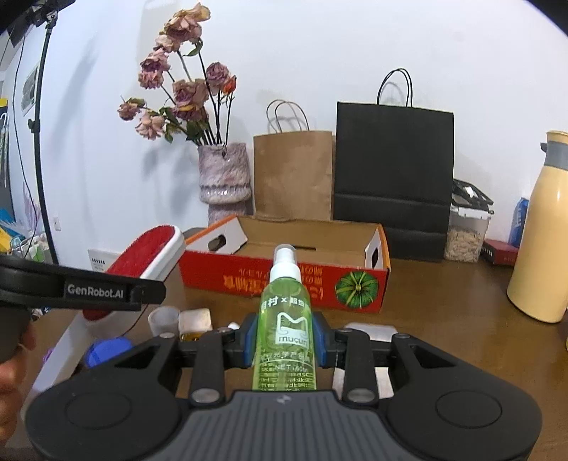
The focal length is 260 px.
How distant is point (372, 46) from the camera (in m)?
0.465

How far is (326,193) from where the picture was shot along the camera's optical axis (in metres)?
0.575

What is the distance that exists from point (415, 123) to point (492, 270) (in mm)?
357

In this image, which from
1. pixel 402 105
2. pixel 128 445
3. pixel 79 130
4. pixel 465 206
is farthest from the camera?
pixel 79 130

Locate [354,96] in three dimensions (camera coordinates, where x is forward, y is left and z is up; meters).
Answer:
(0.536, -0.165, 0.383)

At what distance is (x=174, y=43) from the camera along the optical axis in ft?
1.351

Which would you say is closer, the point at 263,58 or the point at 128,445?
the point at 128,445

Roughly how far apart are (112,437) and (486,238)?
77.6cm

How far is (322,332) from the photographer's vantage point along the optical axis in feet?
0.366

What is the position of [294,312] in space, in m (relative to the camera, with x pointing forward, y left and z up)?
(0.133, -0.004, -0.029)

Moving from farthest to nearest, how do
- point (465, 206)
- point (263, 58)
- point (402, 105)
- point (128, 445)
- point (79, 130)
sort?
1. point (79, 130)
2. point (263, 58)
3. point (402, 105)
4. point (465, 206)
5. point (128, 445)

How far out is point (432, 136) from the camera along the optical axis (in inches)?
16.85

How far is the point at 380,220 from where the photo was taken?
52.1 cm

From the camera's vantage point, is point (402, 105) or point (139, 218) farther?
point (139, 218)

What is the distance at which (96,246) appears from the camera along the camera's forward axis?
1.040 metres

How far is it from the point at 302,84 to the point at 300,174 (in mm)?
245

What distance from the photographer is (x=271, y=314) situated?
13.3cm

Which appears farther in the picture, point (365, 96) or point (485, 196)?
point (365, 96)

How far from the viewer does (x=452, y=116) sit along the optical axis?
1.300 feet

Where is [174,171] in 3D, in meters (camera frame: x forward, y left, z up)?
(0.759, 0.354, 0.271)

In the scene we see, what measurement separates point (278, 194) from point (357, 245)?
0.223 metres

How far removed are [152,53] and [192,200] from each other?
474 millimetres

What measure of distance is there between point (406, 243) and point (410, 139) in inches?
8.56
